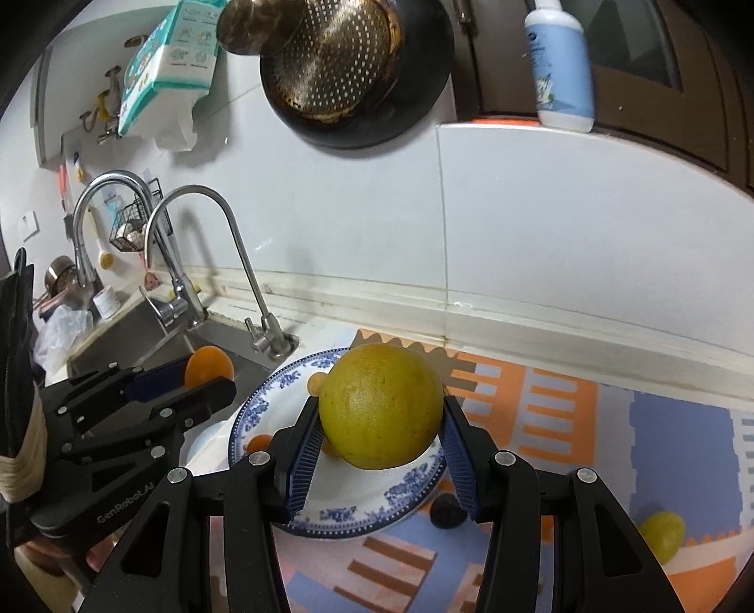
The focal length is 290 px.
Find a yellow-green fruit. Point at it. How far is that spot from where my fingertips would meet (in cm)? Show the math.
Where the fingertips would meet: pixel (384, 404), depth ≈ 12.9 cm
Yellow-green fruit: pixel (381, 396), depth ≈ 9.0 cm
Ahead = object depth - fingertip depth = 9.0 - 12.9 = -3.9 cm
Right of the fingertips ≈ -0.1 cm
Down from the fingertips ≈ -1.4 cm
Total distance = √(ahead² + right² + down²) = √((-3.9)² + (-0.1)² + (-1.4)²) = 4.1 cm
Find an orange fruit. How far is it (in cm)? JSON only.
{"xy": [210, 362], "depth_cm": 15.3}
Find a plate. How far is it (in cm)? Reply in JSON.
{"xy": [349, 501], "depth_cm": 19.9}
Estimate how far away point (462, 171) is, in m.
0.24
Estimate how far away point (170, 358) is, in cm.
43.9
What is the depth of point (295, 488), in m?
0.07
